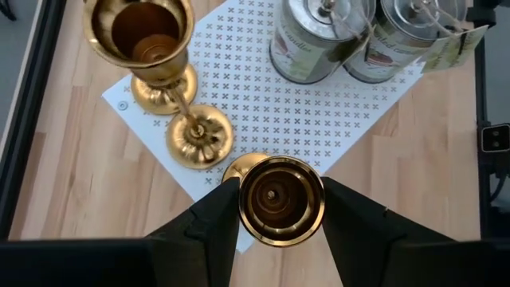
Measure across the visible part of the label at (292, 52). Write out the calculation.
Physical size: about 5.0 cm
Edges: (273, 38), (313, 68)
Apparent size = sqrt((313 - 273)^2 + (68 - 38)^2) = 50 px
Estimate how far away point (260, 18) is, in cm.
29.5
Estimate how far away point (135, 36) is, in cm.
9.8
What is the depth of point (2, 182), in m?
0.352
